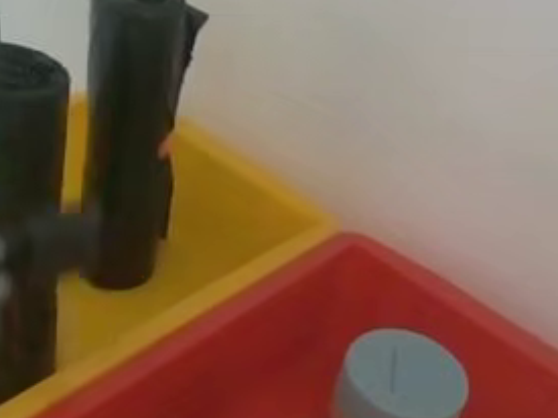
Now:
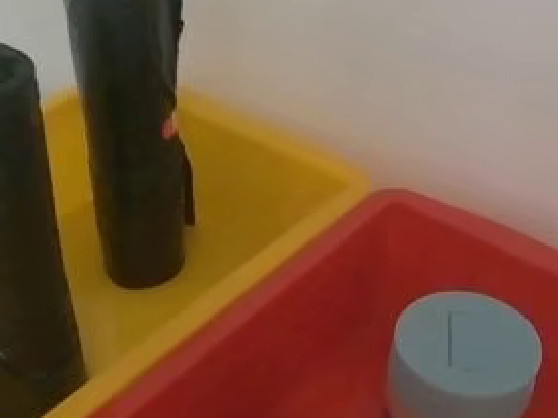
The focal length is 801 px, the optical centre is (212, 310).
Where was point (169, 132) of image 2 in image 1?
[163, 153]
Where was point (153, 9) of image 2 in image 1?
[170, 42]
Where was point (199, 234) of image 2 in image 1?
[170, 248]
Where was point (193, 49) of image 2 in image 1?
[195, 81]
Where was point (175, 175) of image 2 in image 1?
[161, 192]
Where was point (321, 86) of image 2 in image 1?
[302, 131]
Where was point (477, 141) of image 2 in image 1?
[433, 202]
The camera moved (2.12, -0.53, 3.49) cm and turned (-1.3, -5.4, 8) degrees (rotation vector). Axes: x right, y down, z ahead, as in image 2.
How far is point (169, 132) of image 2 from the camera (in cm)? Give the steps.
Same point in image 1: (163, 153)
Lens distortion: small
Without the rotation = (163, 153) rotated by (1.3, 5.4, -8) degrees = (216, 138)
Parallax in x = 216 - 169 = 47 px
Pixels from centre = 216 - 212 = 4 px
Depth = (focal length · move right - pixels from centre · move ahead) / parallax = (801 · 2.12 - 4 · 3.49) / 47 = (1698.12 - 13.96) / 47 = 1684.16 / 47 = 35.8 cm
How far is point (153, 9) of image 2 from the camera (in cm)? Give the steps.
Same point in image 1: (170, 42)
Lens distortion: small
Without the rotation = (170, 42) rotated by (1.3, 5.4, -8) degrees = (207, 26)
Parallax in x = 207 - 153 = 54 px
Pixels from centre = 207 - 212 = -5 px
Depth = (focal length · move right - pixels from centre · move ahead) / parallax = (801 · 2.12 - (-5) · 3.49) / 54 = (1698.12 - (-17.45)) / 54 = 1715.57 / 54 = 31.8 cm
